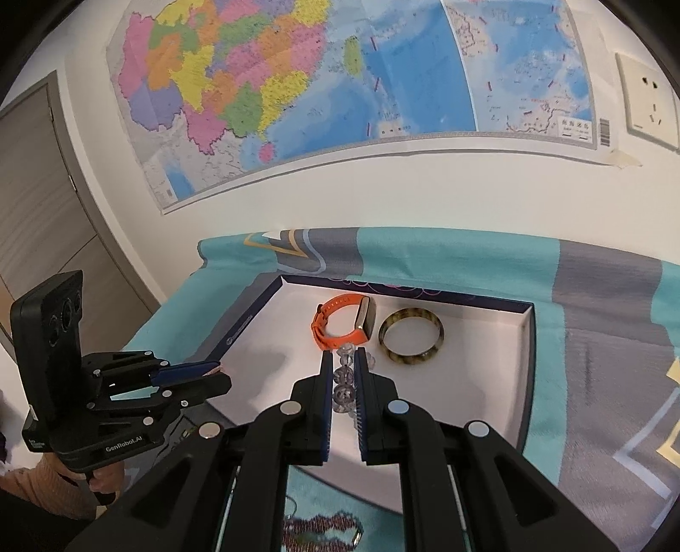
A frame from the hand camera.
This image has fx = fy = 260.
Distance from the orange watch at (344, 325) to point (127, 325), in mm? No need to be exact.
~1417 millimetres

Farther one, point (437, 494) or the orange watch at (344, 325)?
The orange watch at (344, 325)

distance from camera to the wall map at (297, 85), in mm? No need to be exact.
~233 millimetres

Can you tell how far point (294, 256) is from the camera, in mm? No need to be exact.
~422 millimetres

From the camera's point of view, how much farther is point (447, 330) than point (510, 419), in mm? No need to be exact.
~80 millimetres

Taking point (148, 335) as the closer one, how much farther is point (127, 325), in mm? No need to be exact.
~670 millimetres

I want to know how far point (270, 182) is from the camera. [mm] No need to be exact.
~364 millimetres

